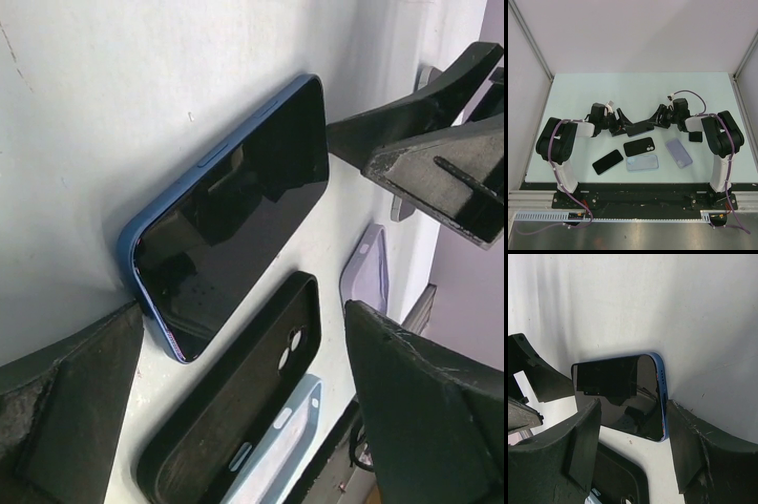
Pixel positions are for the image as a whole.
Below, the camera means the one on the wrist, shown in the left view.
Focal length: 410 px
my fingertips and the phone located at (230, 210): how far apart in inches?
I estimate 1.7 inches.
